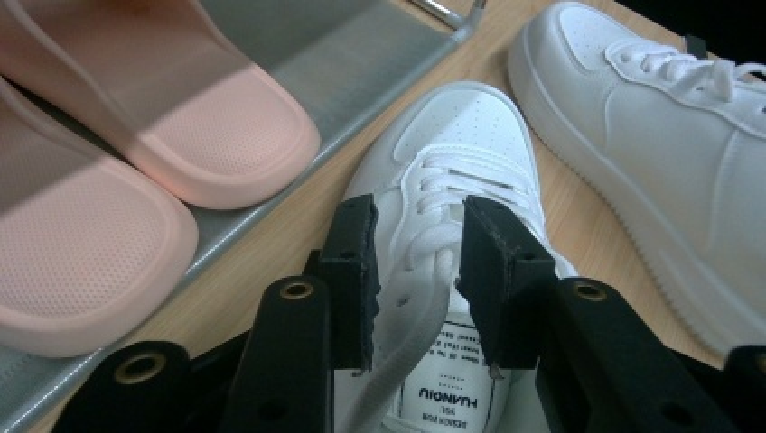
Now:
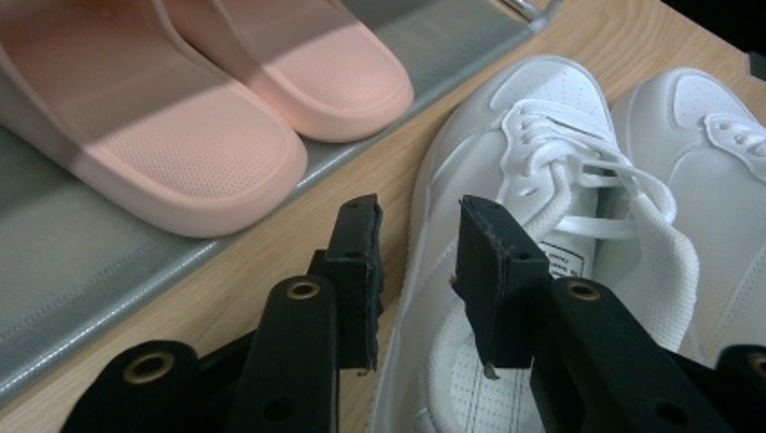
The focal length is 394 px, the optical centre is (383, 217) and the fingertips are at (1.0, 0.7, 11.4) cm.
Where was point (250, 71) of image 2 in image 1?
[126, 141]
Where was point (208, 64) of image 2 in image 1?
[75, 140]
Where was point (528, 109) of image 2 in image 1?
[431, 160]
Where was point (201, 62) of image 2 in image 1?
[64, 140]
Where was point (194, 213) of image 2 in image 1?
[57, 334]
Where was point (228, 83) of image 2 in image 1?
[97, 162]
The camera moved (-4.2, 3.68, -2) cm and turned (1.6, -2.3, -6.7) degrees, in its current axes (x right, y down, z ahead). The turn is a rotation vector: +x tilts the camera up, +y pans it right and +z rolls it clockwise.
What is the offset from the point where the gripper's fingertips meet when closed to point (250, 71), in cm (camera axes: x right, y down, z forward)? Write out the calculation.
In image 1: (126, 141)
Lens distortion: small
Corrected for the turn = (126, 141) rotated by (-1.6, 2.3, 6.7) degrees = (159, 126)
Parallax in x = 159 − 250 = -91 px
Pixels from centre = 159 − 383 = -224 px
Depth = (focal length × move right − pixels from centre × move ahead) / parallax = (394 × (-4.2) − (-224) × (-2)) / (-91) = (-1654.8 − 448) / (-91) = -2102.8 / (-91) = 23.1 cm
Right of the camera = (x − centre x) × depth / focal length = (250 − 383) × 23.1 / 394 = -7.8 cm
Down from the camera = (y − centre y) × depth / focal length = (71 − 217) × 23.1 / 394 = -8.6 cm
Offset = (right, down, depth) − fingertips = (-7.8, -8.6, 23.1) − (1.0, 0.7, 11.4) = (-8.8, -9.3, 11.7) cm
Between the fingers? no
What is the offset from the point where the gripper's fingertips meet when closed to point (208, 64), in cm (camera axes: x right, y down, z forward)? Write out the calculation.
In image 1: (75, 140)
Lens distortion: small
Corrected for the turn = (75, 140) rotated by (-1.6, 2.3, 6.7) degrees = (111, 120)
Parallax in x = 111 − 208 = -97 px
Pixels from centre = 111 − 383 = -272 px
Depth = (focal length × move right − pixels from centre × move ahead) / parallax = (394 × (-4.2) − (-272) × (-2)) / (-97) = (-1654.8 − 544) / (-97) = -2198.8 / (-97) = 22.7 cm
Right of the camera = (x − centre x) × depth / focal length = (208 − 383) × 22.7 / 394 = -10.1 cm
Down from the camera = (y − centre y) × depth / focal length = (64 − 217) × 22.7 / 394 = -8.8 cm
Offset = (right, down, depth) − fingertips = (-10.1, -8.8, 22.7) − (1.0, 0.7, 11.4) = (-11.1, -9.5, 11.3) cm
Between the fingers? no
